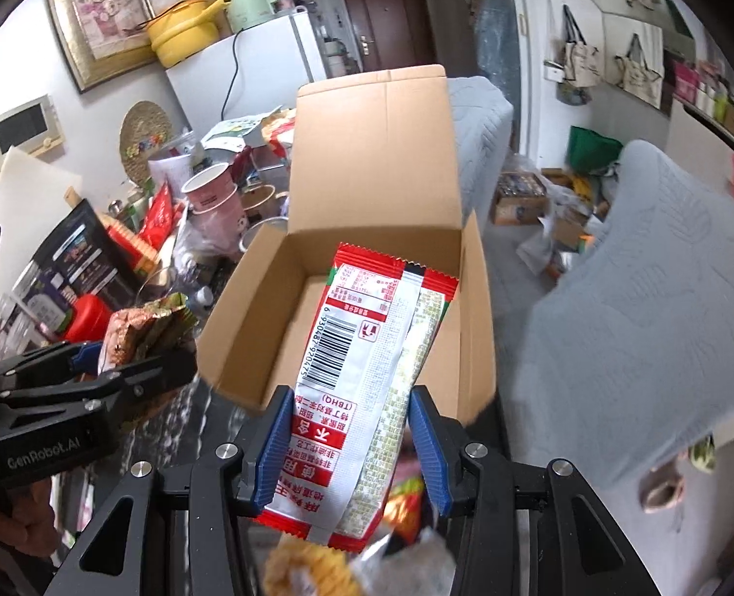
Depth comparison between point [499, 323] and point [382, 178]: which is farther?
point [499, 323]

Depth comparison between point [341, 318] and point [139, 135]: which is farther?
point [139, 135]

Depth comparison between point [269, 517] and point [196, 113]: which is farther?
point [196, 113]

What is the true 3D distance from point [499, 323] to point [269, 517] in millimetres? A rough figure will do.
640

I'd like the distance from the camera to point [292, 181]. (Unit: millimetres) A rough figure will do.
386

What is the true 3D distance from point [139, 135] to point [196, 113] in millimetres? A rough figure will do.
379

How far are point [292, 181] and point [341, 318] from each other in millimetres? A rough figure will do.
325

